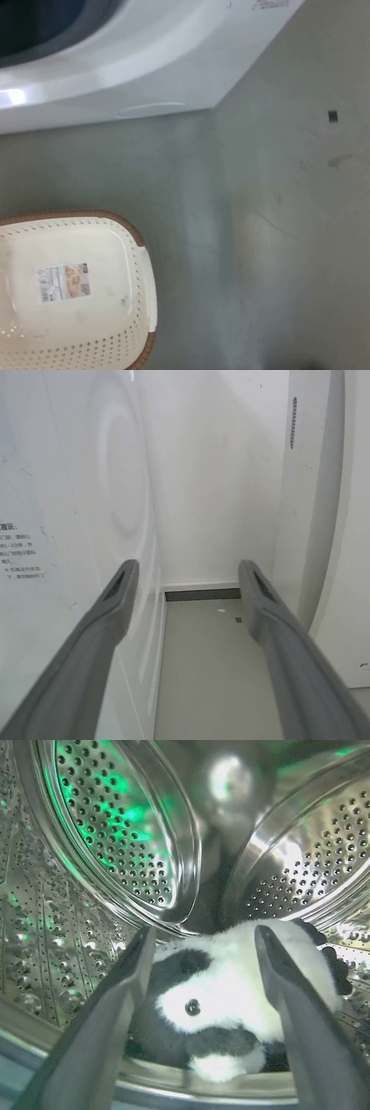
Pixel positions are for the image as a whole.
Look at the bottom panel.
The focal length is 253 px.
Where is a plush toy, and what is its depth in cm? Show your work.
Pixel: (233, 987)
Endpoints: (222, 931), (250, 1074)
Span in the image = √((250 − 222)² + (1074 − 931)²) = 146 px
True span ≈ 11.8 cm
Depth = focal length × true span / span in the image = 253 × 11.8 / 146 = 20.4 cm
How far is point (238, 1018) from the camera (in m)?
0.208
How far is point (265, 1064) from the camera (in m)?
0.190
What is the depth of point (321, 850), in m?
0.381
